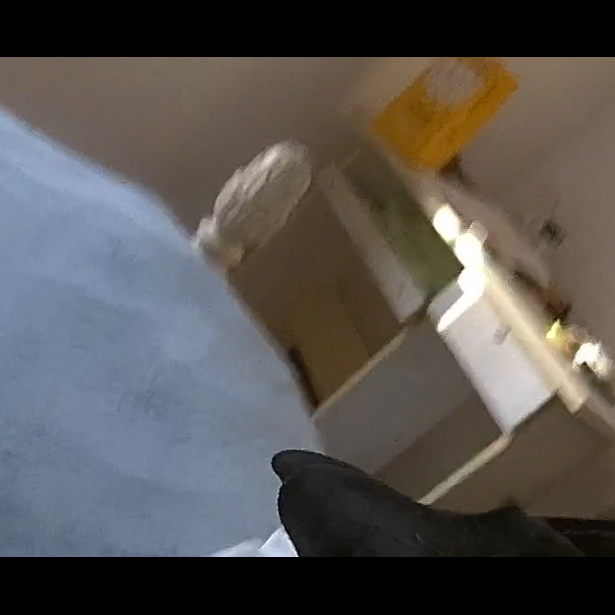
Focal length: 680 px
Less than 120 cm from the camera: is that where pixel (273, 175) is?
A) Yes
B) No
A
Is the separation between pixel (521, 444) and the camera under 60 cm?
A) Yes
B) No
B
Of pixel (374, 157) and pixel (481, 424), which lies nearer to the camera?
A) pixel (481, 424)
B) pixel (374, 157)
A
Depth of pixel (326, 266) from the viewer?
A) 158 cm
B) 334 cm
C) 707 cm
A
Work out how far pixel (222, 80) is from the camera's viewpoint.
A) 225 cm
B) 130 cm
B
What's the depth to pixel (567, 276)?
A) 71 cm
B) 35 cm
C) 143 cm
C
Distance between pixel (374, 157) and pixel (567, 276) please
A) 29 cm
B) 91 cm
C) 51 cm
C
